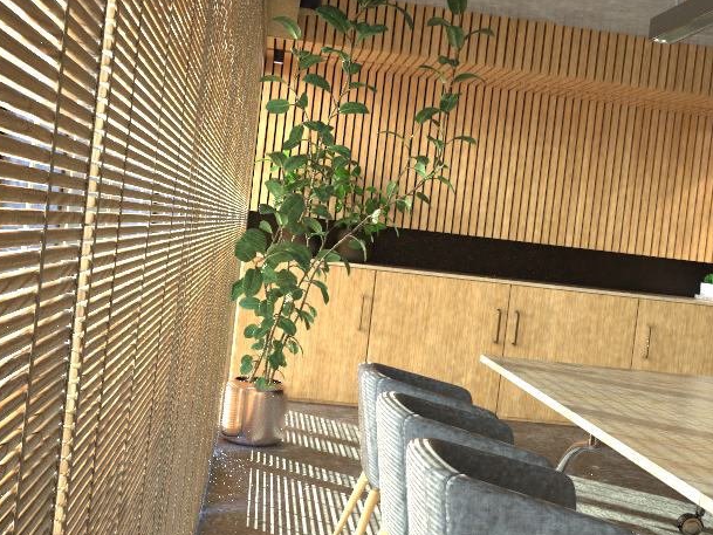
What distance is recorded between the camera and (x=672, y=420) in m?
4.26

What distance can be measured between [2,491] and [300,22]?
8039 mm

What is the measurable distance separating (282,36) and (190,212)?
6.32m

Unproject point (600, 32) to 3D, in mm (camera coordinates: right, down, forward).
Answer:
(2088, -2019, 8806)

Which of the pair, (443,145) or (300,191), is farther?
(300,191)

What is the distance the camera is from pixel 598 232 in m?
10.0

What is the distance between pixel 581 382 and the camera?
524cm

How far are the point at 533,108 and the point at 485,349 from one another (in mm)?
2396

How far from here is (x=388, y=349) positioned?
9.27m

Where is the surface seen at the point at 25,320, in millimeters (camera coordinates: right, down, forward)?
(-259, 41, 830)

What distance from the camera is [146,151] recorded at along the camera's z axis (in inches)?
58.8

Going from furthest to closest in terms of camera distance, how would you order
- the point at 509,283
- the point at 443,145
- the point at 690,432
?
the point at 509,283 → the point at 443,145 → the point at 690,432

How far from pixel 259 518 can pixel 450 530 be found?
9.30ft

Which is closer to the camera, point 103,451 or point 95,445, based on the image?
point 95,445

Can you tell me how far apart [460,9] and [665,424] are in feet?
12.7

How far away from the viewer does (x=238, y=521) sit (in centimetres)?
543

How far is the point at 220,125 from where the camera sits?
3.43m

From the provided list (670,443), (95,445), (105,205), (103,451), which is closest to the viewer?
(105,205)

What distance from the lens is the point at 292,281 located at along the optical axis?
690 cm

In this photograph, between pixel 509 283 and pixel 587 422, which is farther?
pixel 509 283

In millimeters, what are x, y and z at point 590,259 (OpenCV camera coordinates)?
(2330, -82, 10221)

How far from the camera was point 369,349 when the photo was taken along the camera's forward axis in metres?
9.26

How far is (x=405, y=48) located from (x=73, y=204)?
789cm
